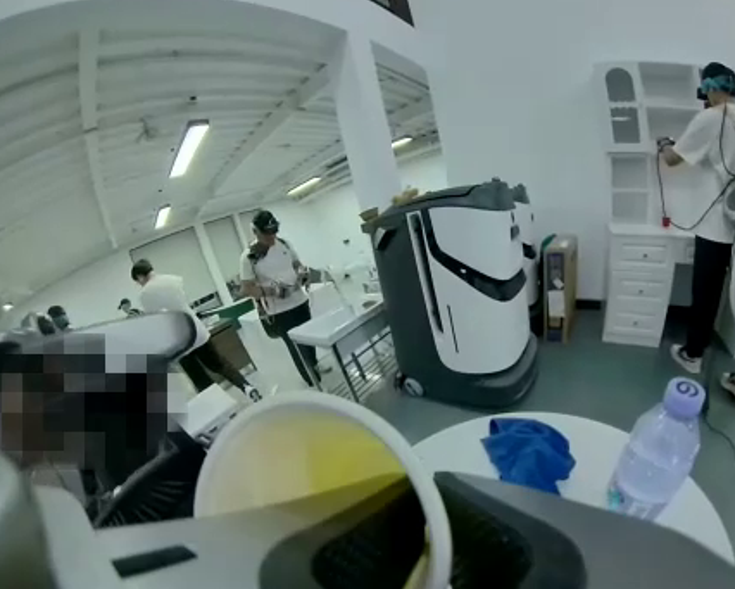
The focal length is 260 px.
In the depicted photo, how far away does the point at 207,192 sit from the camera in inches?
181.25

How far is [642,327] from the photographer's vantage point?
40.51 inches

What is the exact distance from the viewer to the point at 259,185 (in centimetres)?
537.2

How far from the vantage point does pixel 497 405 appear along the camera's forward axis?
106.1 cm

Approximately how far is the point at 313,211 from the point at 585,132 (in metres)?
6.237

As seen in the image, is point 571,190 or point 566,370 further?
point 571,190

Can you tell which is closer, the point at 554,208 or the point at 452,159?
the point at 554,208

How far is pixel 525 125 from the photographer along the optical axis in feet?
5.333

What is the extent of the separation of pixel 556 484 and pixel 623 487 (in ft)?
0.355

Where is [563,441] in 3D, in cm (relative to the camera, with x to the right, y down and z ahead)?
(26.1, 19.5, 24.9)

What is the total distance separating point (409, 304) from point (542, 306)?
99.0 cm

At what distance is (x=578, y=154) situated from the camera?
1.418m

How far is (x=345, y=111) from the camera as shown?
164.2 cm

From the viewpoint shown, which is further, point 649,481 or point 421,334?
point 421,334

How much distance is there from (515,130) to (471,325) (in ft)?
5.624

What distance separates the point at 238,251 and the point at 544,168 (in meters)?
6.147

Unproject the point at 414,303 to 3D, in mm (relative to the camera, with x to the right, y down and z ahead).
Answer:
(218, 37, 1197)

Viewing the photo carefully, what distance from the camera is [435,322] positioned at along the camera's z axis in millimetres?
1142

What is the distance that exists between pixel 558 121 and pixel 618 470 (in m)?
2.256

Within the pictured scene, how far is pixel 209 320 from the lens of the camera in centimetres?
334.2

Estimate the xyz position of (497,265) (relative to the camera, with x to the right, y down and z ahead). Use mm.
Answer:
(514, -133, 964)

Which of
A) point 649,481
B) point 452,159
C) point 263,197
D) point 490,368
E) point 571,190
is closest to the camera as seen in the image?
point 649,481

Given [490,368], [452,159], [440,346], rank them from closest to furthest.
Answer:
[490,368]
[440,346]
[452,159]
